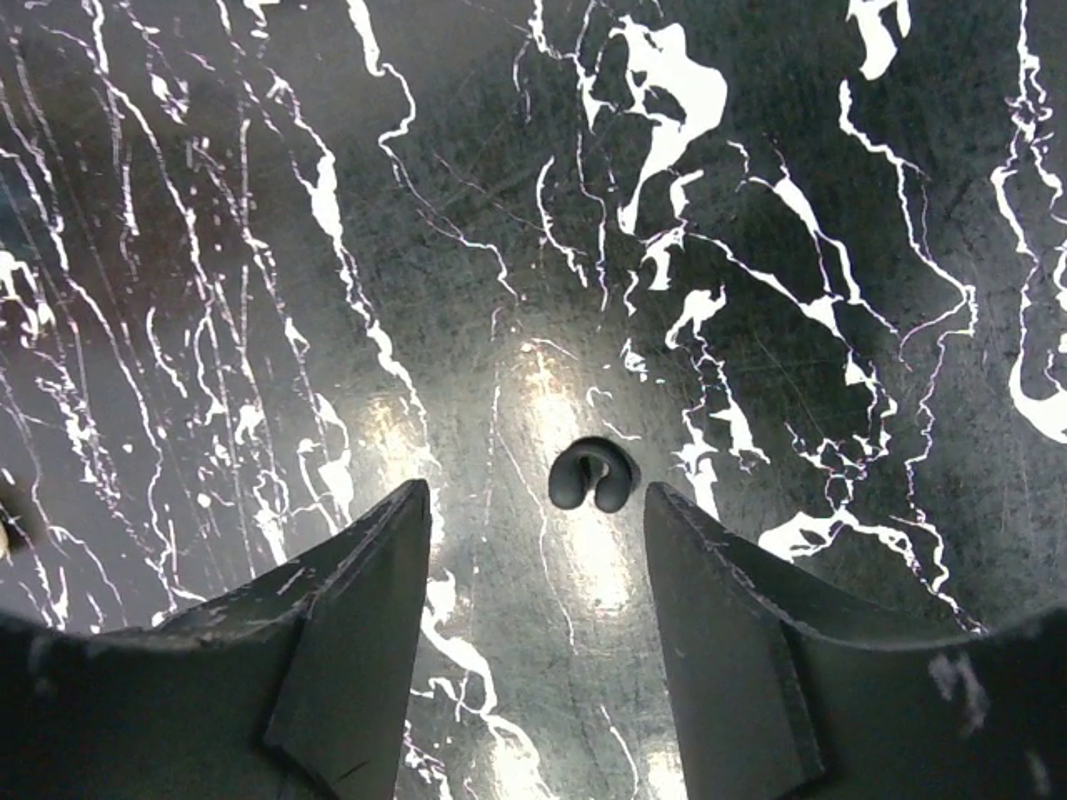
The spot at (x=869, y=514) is 0.0 cm above the table.
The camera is 20.1 cm above the table.
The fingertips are 7.3 cm off the table.
